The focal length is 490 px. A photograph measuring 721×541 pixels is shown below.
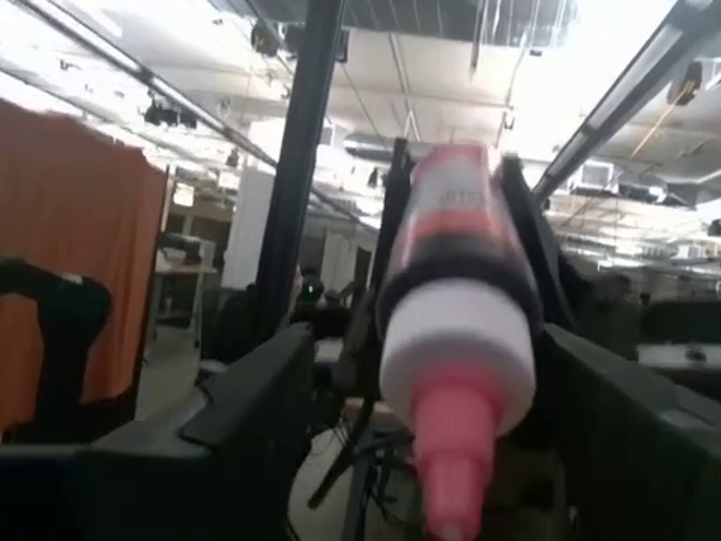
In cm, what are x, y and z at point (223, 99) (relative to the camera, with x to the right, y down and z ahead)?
(-123.6, -154.3, 444.5)

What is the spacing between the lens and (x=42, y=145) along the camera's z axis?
2080 millimetres

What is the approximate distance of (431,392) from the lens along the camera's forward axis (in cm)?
8.5

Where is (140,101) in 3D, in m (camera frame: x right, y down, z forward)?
(-1.990, -1.534, 4.485)

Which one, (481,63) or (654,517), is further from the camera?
(481,63)

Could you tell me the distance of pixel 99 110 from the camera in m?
4.427

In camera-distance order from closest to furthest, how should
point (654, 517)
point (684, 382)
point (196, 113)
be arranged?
point (654, 517)
point (684, 382)
point (196, 113)

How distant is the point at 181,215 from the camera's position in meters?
4.544

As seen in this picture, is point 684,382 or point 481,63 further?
point 481,63

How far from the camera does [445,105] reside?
12.845ft

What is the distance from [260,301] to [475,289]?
509 millimetres

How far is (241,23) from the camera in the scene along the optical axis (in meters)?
3.237

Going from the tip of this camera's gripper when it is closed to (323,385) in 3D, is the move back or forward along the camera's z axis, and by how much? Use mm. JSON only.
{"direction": "forward", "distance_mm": 86}

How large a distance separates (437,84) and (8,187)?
2831mm

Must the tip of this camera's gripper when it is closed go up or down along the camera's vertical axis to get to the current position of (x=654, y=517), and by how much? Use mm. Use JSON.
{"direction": "down", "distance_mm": 17}

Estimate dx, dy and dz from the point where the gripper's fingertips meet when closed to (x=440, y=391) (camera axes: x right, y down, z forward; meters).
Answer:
(-0.002, 0.003, -0.024)

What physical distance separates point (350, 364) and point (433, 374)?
0.338 ft

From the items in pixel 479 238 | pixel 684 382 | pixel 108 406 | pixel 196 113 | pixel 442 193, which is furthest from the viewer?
pixel 196 113

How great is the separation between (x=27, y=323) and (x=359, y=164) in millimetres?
3149

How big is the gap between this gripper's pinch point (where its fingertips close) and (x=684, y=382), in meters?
0.101

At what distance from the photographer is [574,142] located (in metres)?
3.384

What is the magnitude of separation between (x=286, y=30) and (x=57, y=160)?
68.35 inches

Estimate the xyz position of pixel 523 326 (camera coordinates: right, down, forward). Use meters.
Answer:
(0.031, 0.011, 0.092)

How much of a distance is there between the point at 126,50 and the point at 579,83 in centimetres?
335.6

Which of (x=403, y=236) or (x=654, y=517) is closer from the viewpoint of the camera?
(x=654, y=517)

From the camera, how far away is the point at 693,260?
15.788 feet

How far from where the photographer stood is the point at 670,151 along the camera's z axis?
4.142m
